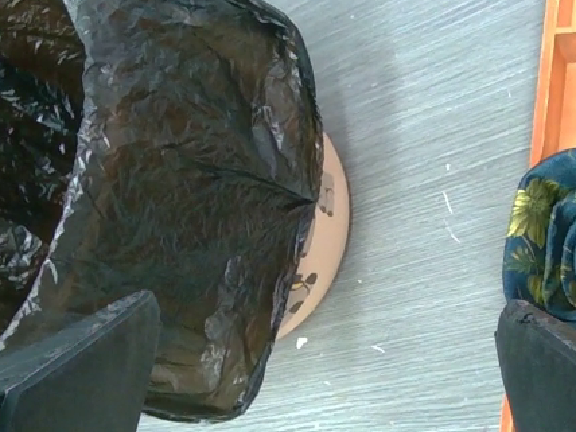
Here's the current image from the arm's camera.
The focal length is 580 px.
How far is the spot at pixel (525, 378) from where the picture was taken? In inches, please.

4.8 inches

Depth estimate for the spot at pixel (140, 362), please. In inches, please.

5.6 inches

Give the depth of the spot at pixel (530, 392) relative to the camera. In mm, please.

120 millimetres

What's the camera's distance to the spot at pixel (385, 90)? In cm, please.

44.0 centimetres

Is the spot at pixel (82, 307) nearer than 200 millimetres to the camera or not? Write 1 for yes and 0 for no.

0

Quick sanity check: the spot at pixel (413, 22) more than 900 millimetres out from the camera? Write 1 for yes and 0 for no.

0

